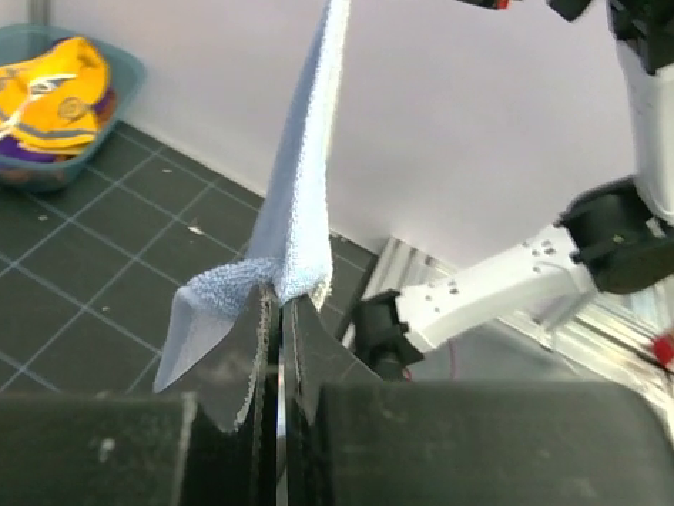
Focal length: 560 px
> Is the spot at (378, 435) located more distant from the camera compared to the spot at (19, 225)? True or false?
False
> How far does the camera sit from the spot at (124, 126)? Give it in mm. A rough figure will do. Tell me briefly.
Somewhere near 915 mm.
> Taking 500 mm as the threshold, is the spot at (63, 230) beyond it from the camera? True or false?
True
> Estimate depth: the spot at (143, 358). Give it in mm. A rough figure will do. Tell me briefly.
It's 650 mm away.
